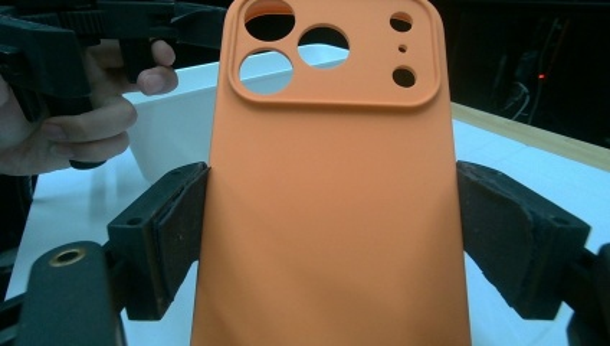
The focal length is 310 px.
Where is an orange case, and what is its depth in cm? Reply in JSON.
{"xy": [331, 263], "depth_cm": 7.8}
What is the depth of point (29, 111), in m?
0.17
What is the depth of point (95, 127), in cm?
20.0
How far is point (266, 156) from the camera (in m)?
0.08
